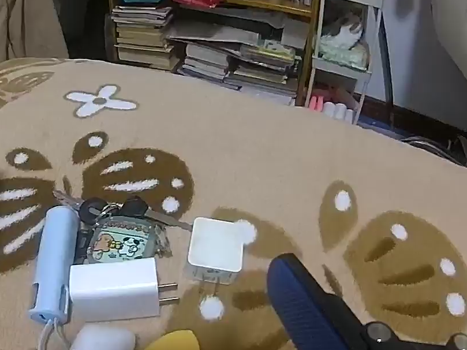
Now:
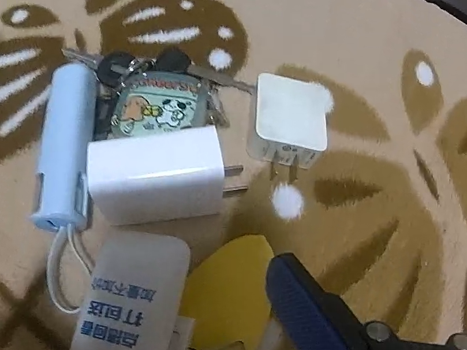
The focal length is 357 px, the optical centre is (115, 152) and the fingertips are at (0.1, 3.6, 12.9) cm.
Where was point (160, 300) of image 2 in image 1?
out of view
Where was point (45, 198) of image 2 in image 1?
[39, 299]
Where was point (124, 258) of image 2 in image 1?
[91, 339]
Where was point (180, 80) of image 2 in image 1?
[137, 223]
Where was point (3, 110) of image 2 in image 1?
[7, 234]
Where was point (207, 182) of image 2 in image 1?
[150, 294]
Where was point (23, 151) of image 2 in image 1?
[22, 266]
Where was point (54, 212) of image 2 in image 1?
[45, 309]
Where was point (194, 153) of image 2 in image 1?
[142, 275]
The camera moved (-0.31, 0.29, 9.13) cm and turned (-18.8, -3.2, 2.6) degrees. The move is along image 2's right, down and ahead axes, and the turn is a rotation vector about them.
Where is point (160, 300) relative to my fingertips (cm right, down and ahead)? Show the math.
Match in image 1: out of view, so can't triangulate
Estimated depth ~ 13.2 cm
Right of the camera ~ 1.8 cm
Down from the camera ~ 5.8 cm
Offset = (right, down, depth) - fingertips = (1.8, 5.8, 13.2) - (0.1, 3.6, 12.9) = (1.7, 2.2, 0.3) cm
Would closing now pinch that exact spot? no
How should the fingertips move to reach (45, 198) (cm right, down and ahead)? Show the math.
Match in image 1: (39, 299)
Lens distortion: too large to triangulate
Estimated depth ~ 17.7 cm
Right of the camera = (x - centre x) * depth / focal length = (45 - 115) * 17.7 / 357 = -3.5 cm
Down from the camera = (y - centre y) * depth / focal length = (198 - 152) * 17.7 / 357 = 2.3 cm
Offset = (right, down, depth) - fingertips = (-3.5, 2.3, 17.7) - (0.1, 3.6, 12.9) = (-3.6, -1.3, 4.8) cm
Would closing now pinch that exact spot? no
